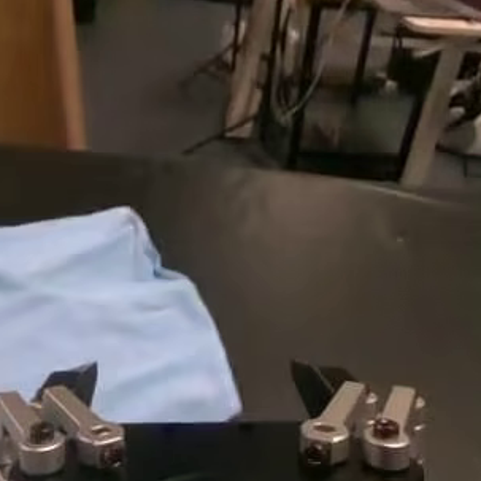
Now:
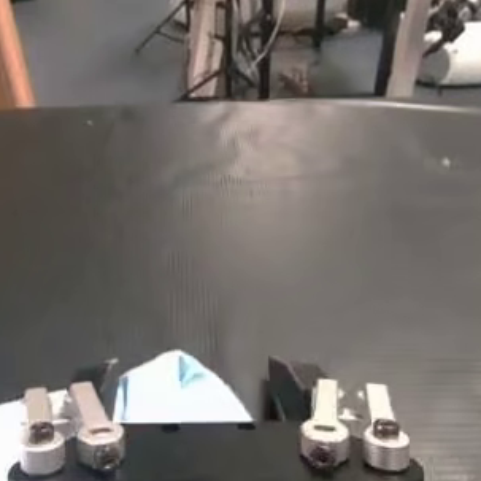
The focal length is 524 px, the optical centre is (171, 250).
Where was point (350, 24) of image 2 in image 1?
[388, 84]
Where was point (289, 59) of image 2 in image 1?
[324, 111]
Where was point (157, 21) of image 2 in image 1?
[206, 58]
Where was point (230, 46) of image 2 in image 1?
[269, 94]
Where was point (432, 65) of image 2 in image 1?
[458, 136]
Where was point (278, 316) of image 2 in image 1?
[252, 335]
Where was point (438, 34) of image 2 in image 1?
[463, 110]
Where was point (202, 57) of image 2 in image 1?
[242, 101]
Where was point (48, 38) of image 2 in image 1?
[100, 62]
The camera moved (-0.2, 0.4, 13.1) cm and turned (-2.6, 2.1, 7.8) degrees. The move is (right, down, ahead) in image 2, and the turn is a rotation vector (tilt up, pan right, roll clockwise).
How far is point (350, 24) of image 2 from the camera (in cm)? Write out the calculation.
In image 1: (388, 84)
Lens distortion: small
Corrected for the turn = (388, 84) rotated by (2.6, -2.1, -7.8) degrees = (343, 33)
Shift in y = 33 − 24 = 9 px, too small to triangulate
Depth ≈ 332.7 cm
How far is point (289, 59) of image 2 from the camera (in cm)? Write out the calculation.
In image 1: (324, 111)
Lens distortion: small
Corrected for the turn = (324, 111) rotated by (2.6, -2.1, -7.8) degrees = (284, 68)
Shift in y = 68 − 59 = 9 px, too small to triangulate
Depth ≈ 293.6 cm
